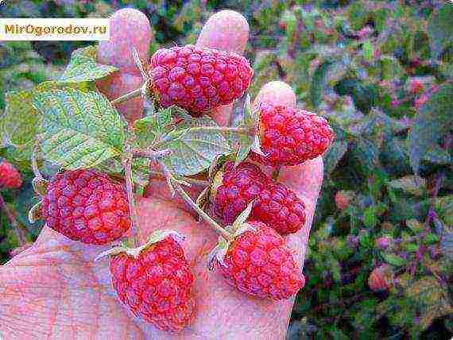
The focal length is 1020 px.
Along the camera's viewing axis, the small green leaflet at (79, 128) is 371 mm out.
Point (89, 125) has a depth from the camera of 371 mm.
In this image, the depth of the raspberry at (199, 77) is roughly 392 mm.
Of the thorny stem at (130, 194) and point (317, 249), the one with the larger depth is point (317, 249).
The actual distance between the small green leaflet at (79, 128) and the raspberry at (199, 77) is close to 52 mm.
Seen from the camera, point (261, 244) lies at a depth of 371 mm.
Looking through the camera, point (260, 210) is about 391 mm away.
